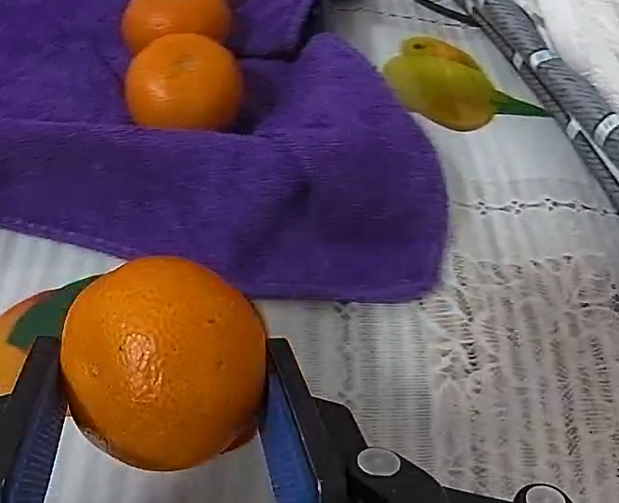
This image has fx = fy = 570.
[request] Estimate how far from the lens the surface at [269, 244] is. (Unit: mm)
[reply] 157
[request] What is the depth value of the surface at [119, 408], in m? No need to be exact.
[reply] 0.09
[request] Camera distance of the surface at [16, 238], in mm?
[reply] 165
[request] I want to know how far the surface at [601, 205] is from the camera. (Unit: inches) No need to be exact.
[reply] 8
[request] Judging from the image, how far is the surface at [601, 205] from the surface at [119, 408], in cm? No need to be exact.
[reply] 19
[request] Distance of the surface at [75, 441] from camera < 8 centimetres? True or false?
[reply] false
